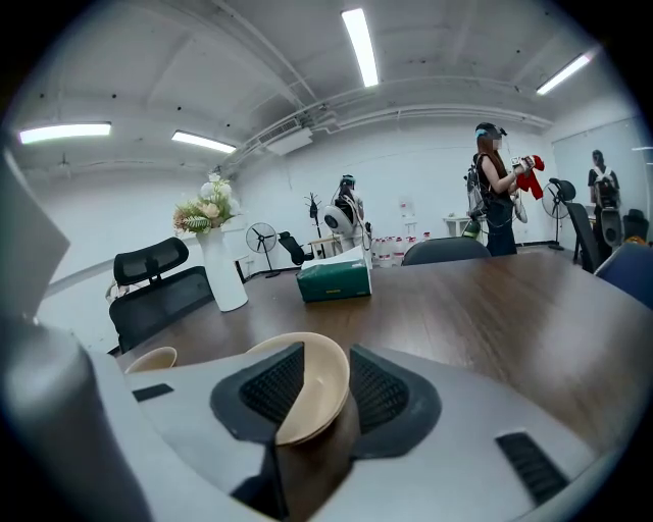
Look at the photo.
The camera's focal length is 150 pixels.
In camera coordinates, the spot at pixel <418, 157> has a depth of 2.13 meters.
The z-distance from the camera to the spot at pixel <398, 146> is 2.19 meters.
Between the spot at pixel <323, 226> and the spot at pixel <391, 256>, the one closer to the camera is the spot at pixel <391, 256>.
